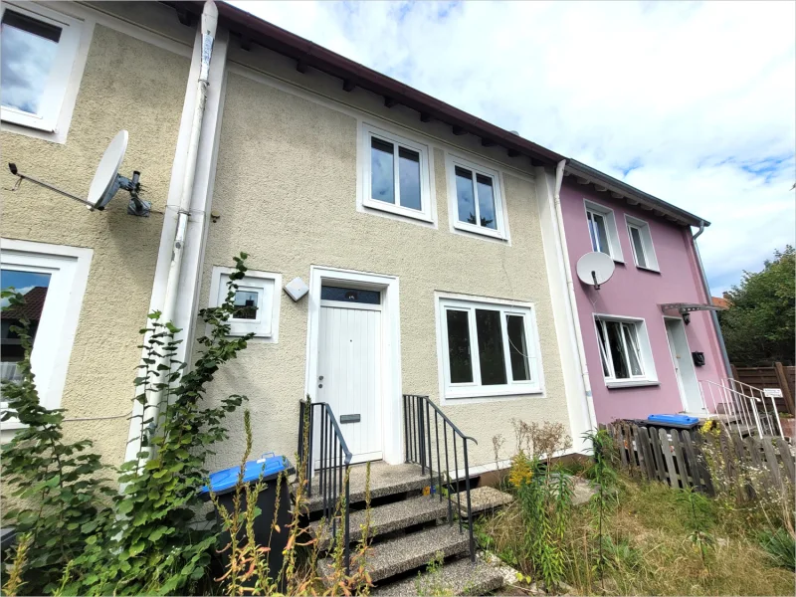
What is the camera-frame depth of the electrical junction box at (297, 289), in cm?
427.3
